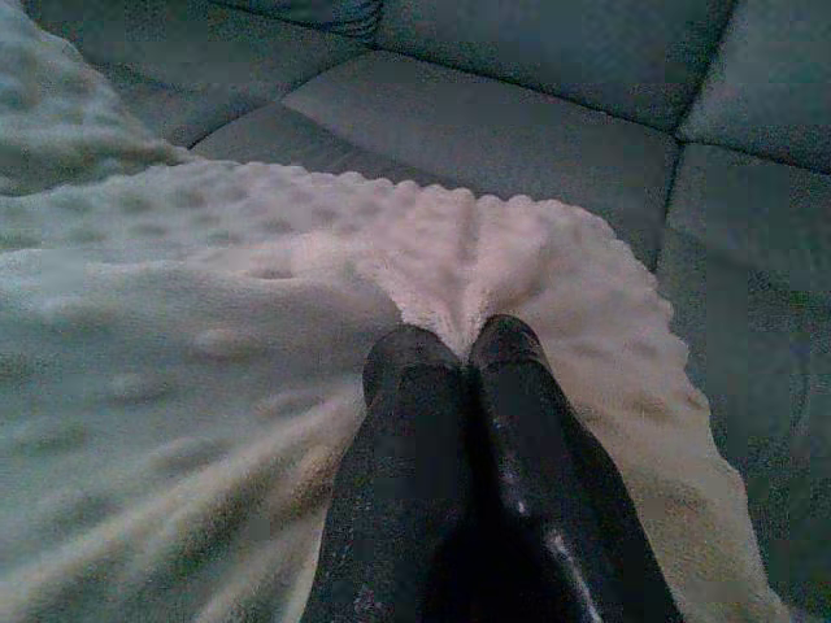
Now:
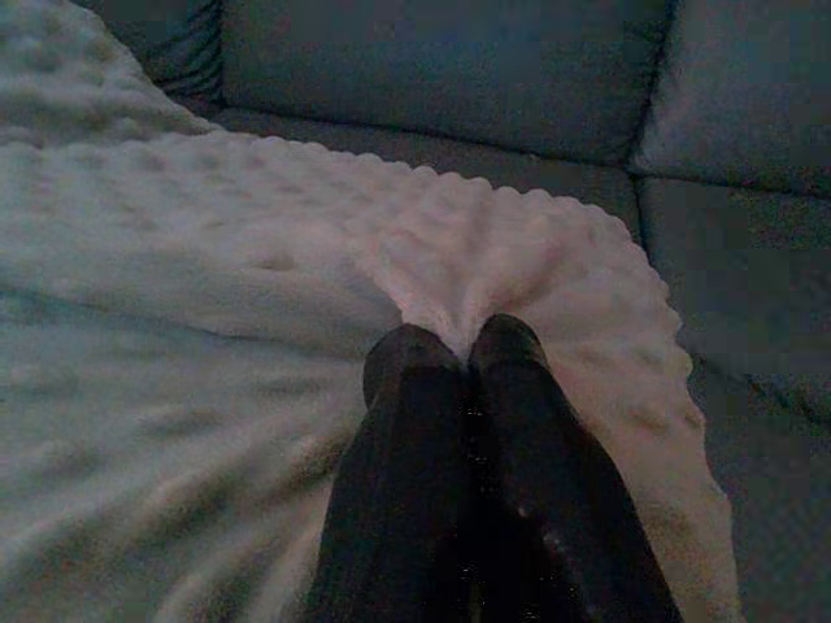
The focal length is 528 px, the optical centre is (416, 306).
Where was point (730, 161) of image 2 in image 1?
[768, 140]
